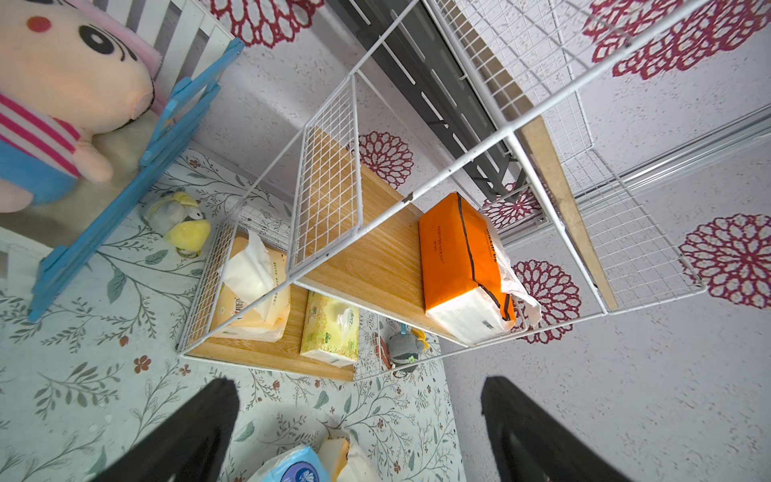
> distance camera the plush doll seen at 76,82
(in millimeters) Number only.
223
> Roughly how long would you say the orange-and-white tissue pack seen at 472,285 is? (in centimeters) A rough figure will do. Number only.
17
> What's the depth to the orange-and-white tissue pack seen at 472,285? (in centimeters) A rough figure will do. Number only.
27
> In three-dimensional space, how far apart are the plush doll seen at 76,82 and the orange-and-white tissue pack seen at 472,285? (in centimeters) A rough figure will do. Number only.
39
